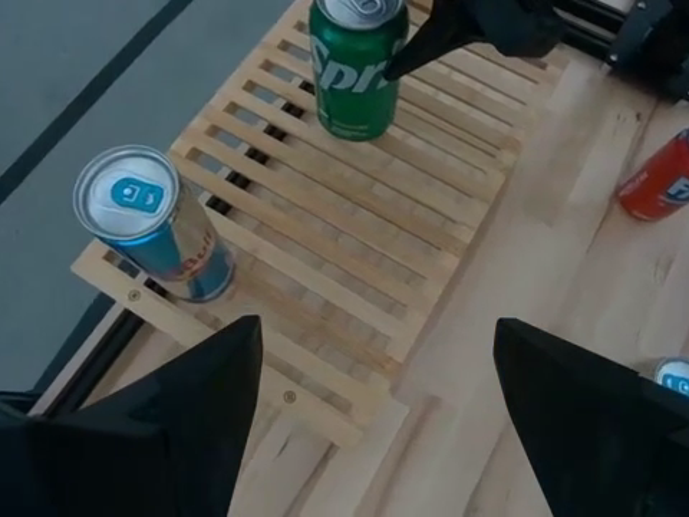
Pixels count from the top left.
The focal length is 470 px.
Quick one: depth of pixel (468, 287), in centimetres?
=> Looks like 52.6 cm.
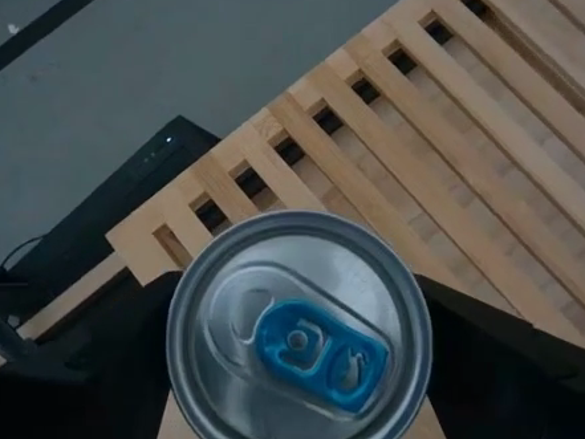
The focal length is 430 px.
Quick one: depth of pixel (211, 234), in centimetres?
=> Looks like 21.9 cm.
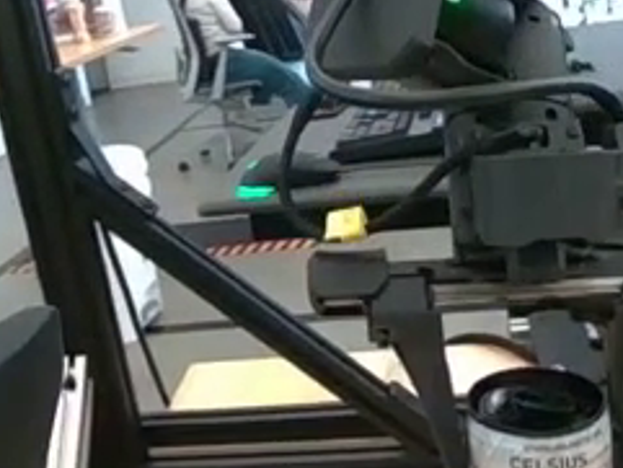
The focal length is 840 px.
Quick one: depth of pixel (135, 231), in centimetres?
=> Looks like 52.7 cm.
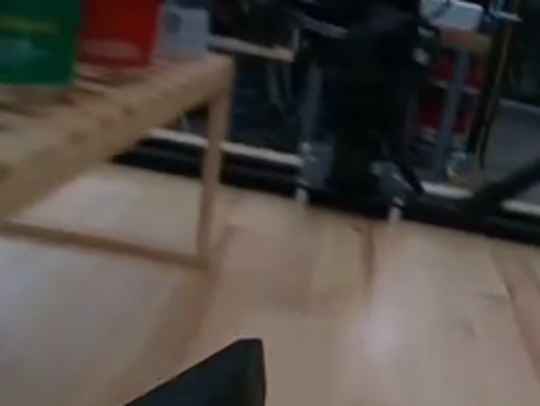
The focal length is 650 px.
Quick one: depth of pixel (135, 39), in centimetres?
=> Looks like 35.2 cm.
